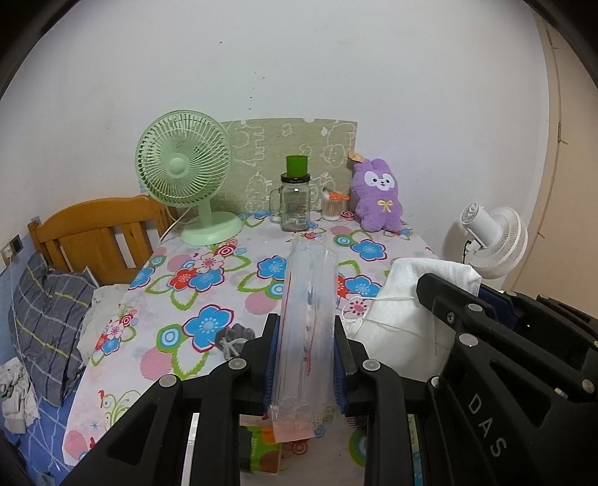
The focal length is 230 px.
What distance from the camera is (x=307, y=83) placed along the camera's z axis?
19.37 inches

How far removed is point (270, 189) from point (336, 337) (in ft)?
2.065

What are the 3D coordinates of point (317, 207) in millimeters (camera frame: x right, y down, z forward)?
(49, -163, 678)

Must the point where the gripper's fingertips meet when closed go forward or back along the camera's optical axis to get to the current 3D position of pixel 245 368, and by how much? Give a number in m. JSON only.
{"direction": "back", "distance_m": 0.054}

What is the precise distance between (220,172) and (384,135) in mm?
488

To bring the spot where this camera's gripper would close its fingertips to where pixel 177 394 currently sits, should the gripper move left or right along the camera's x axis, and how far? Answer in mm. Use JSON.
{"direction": "left", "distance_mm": 42}

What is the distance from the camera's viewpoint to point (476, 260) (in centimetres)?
66.7

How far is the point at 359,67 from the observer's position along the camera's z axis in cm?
46.4

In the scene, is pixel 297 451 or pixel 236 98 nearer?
pixel 297 451

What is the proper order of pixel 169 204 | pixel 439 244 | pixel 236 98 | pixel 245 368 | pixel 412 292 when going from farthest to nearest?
pixel 439 244
pixel 236 98
pixel 169 204
pixel 412 292
pixel 245 368

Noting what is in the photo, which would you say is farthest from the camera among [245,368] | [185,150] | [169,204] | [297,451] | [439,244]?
[439,244]

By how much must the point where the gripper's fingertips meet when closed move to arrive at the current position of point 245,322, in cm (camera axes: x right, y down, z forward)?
(-8.6, 5.9, 21.2)

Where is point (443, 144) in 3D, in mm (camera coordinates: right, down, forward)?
(486, -401, 600)

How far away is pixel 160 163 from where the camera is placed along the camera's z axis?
0.367m

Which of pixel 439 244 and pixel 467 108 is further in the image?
pixel 439 244

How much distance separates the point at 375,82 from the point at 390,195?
1.151 ft

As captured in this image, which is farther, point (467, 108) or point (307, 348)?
point (467, 108)

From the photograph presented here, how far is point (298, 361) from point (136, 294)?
0.445m

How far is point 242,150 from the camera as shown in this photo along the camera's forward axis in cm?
58.9

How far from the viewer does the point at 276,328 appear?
0.104 meters

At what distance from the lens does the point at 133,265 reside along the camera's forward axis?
2.401ft

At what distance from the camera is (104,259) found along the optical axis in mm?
677

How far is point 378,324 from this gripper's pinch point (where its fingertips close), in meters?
0.047

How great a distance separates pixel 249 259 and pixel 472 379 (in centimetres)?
47.1

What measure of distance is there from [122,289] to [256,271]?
1.386ft

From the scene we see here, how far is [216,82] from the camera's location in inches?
18.05

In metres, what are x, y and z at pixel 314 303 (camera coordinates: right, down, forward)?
(0.006, 0.020, 0.112)
